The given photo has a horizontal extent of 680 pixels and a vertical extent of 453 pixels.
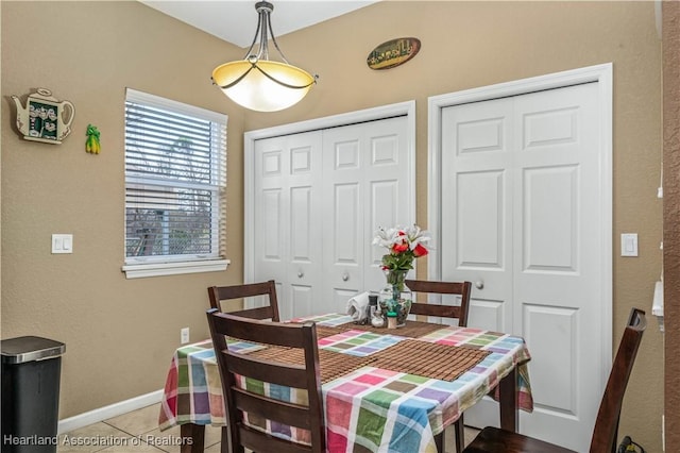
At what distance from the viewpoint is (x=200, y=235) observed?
3.64m

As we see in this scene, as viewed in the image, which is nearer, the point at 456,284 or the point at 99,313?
the point at 456,284

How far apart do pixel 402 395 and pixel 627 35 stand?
225cm

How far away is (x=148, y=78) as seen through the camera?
10.5 ft

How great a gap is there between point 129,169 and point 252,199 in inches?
42.4

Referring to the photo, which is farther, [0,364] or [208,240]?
[208,240]

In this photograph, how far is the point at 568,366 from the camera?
246 centimetres

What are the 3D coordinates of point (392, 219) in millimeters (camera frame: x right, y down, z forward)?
(371, -49, 3141)

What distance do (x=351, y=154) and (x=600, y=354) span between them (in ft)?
6.68

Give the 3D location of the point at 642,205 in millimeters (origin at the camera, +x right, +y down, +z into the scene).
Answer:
(1534, -105, 2260)

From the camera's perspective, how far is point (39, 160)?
2613mm

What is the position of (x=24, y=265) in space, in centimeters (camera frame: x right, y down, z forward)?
(-180, 22, 254)

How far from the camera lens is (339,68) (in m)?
3.37

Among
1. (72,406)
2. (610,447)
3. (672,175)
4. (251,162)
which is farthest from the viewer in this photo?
(251,162)

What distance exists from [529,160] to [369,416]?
6.45 feet

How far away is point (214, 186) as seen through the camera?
373 cm

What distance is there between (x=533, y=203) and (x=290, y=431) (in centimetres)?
194

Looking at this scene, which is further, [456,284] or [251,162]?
[251,162]

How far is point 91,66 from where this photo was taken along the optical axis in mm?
2871

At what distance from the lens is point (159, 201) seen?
3318mm

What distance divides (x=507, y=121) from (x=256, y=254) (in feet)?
7.55

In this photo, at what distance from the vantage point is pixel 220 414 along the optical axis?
1.57 metres

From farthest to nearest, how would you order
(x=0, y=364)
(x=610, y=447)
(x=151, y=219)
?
(x=151, y=219) > (x=0, y=364) > (x=610, y=447)
